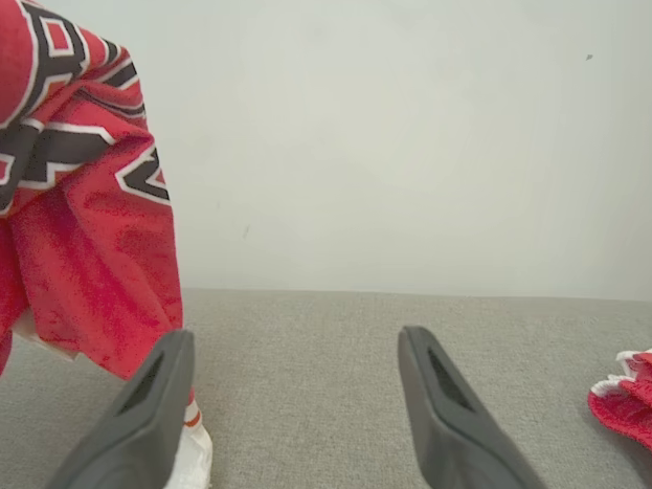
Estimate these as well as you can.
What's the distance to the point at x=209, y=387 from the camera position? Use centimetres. The depth is 34.0 cm.
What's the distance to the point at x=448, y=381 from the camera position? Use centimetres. The depth is 9.2 cm.
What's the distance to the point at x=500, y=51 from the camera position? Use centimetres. The depth is 58.5 cm.
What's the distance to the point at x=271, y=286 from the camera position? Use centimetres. The depth is 69.7 cm.
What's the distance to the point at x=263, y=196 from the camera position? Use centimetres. The depth is 66.0 cm.
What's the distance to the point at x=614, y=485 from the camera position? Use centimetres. The depth is 26.2 cm.
